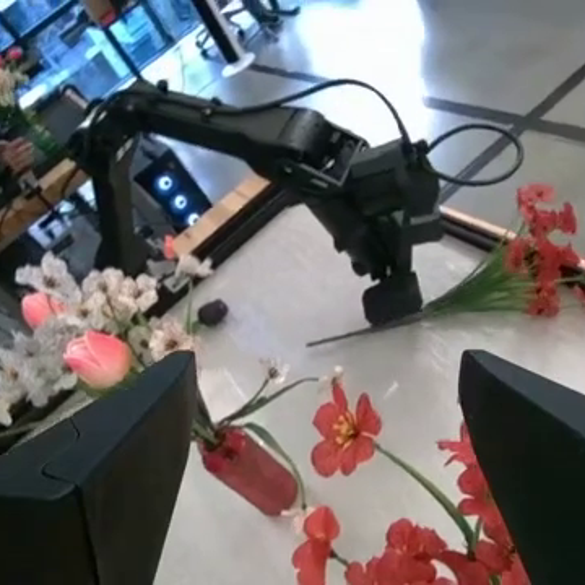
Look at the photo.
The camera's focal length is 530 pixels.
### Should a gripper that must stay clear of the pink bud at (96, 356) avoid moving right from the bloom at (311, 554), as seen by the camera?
no

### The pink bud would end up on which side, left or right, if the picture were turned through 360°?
left

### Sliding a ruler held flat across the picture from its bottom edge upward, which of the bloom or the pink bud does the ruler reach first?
the bloom

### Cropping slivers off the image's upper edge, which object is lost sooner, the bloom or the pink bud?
the pink bud

